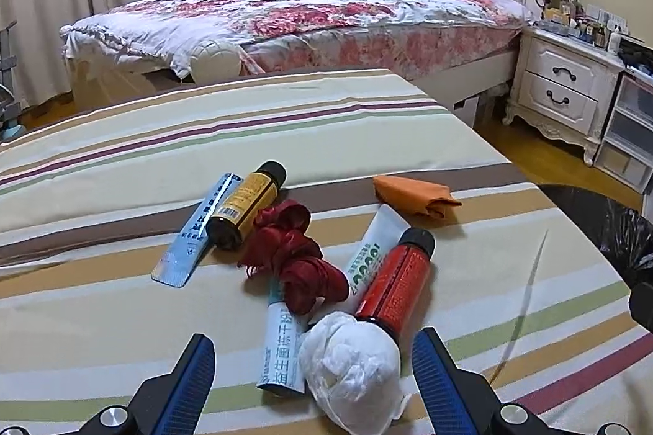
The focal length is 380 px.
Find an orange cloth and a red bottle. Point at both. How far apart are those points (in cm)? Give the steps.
Orange cloth: pixel (416, 197), depth ~ 22.2 cm
Red bottle: pixel (398, 280), depth ~ 17.1 cm
Offset across the image ~ 5.1 cm
Depth offset = 22.2 - 17.1 = 5.1 cm
Distance = sqrt(offset across the image**2 + depth offset**2) = sqrt(5.1**2 + 5.1**2) = 7.2 cm
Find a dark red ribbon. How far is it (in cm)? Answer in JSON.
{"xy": [292, 255], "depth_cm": 17.2}
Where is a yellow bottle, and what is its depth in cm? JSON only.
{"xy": [244, 203], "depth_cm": 21.6}
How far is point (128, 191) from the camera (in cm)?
26.9
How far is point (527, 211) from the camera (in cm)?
23.8
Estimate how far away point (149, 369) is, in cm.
16.1
